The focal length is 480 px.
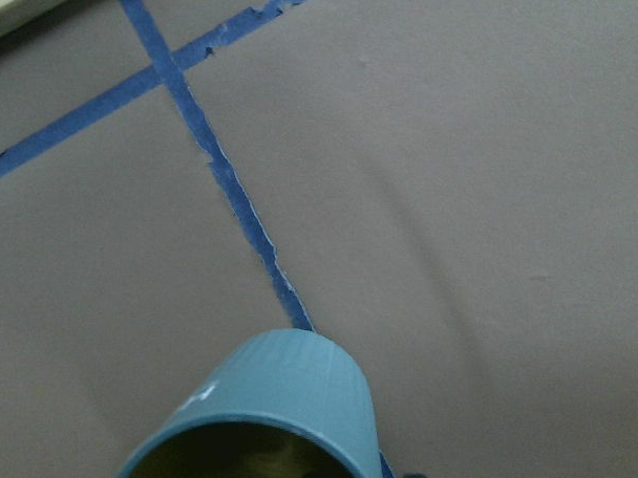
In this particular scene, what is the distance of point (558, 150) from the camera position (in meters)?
0.215

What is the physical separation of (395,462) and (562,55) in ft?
0.660

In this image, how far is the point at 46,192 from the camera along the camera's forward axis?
231 millimetres

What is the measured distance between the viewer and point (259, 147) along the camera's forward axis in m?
0.223

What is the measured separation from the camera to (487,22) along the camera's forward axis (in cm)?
21.3

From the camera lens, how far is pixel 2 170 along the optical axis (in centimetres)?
23.2

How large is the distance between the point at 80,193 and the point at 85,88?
0.160 ft

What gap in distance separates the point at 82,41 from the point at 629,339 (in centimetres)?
28.5

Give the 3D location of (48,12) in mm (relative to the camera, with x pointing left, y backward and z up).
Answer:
(125, -225, 105)

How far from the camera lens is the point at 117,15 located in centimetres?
22.4

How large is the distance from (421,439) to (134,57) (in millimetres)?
223

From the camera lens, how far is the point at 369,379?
0.748 feet

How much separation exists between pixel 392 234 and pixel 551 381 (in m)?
0.100

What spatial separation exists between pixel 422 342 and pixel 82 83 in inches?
7.82

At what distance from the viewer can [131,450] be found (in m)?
0.238

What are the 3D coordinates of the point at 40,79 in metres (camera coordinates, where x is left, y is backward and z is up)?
(0.130, -0.228, 0.075)

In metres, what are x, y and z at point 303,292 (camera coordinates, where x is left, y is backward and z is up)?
(0.007, -0.227, -0.025)

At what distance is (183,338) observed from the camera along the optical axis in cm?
23.2
